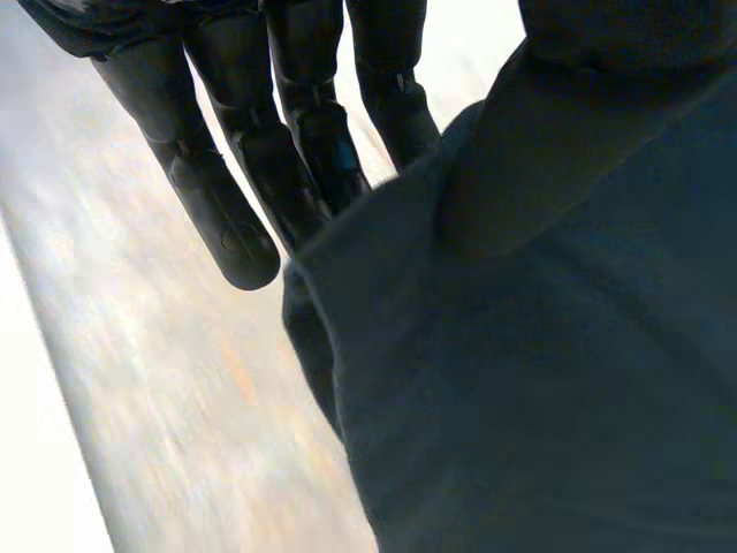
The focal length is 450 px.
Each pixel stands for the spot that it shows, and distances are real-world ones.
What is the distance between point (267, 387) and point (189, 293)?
0.566 feet

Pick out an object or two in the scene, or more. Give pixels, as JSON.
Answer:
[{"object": "shorts", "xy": [553, 369]}]

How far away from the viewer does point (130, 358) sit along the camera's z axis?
0.609 m

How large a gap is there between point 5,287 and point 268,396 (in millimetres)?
399

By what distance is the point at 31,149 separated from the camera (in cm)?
66.7

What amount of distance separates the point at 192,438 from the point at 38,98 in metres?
0.562

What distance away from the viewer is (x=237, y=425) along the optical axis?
58.7 cm

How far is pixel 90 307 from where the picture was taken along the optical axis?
62.5 cm

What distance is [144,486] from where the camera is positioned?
58.0cm

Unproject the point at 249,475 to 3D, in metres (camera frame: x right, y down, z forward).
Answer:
(-0.153, 0.249, 0.574)

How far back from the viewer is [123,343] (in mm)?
613

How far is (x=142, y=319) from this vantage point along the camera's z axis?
0.622 metres

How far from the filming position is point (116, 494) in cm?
58.0

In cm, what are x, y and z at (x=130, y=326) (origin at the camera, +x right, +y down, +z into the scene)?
(-32.9, 6.4, 62.0)

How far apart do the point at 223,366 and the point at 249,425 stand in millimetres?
84
